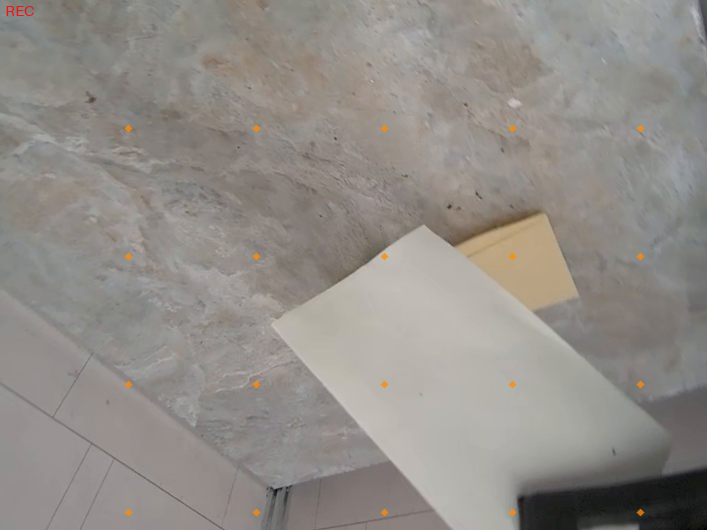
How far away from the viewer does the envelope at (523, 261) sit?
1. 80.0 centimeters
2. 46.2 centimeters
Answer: 2
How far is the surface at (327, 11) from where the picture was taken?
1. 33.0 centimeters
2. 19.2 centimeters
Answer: 1
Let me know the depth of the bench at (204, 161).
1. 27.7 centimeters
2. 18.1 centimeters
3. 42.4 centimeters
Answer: 3
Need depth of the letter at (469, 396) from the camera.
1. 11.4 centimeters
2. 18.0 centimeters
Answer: 2
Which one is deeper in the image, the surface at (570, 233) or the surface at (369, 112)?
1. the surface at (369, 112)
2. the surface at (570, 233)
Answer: 2
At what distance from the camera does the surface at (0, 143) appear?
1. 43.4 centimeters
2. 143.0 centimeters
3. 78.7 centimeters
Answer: 1
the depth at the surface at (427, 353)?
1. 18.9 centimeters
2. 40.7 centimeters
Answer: 1
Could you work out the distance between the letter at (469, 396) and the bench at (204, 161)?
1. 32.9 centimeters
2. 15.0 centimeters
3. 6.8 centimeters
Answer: 1
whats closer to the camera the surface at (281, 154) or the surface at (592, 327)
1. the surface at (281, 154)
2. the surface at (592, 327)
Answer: 1
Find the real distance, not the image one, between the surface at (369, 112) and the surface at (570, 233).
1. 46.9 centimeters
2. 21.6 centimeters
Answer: 2
